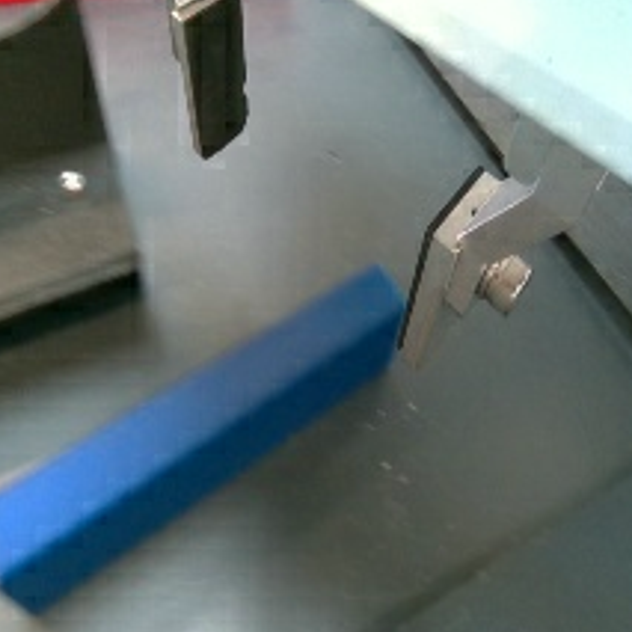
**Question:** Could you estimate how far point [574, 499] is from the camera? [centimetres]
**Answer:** 18.6

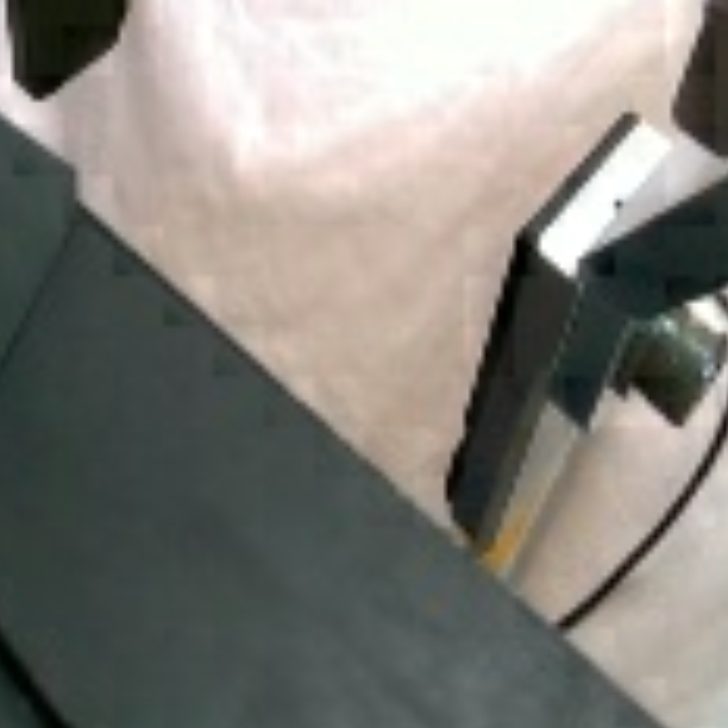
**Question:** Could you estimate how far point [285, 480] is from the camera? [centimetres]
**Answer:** 53.0

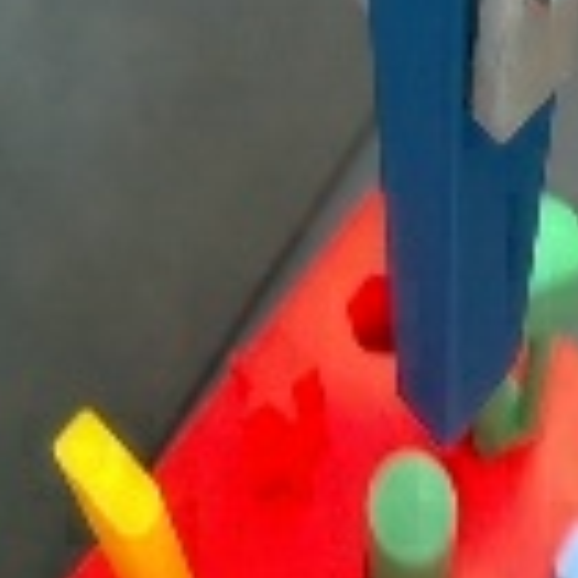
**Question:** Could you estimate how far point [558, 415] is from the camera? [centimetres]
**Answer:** 38.3

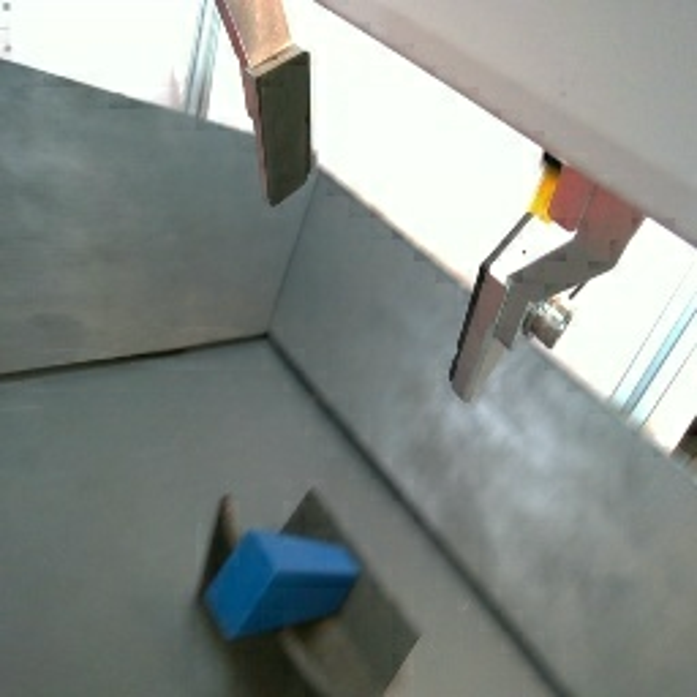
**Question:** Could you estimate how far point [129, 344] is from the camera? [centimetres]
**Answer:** 42.7

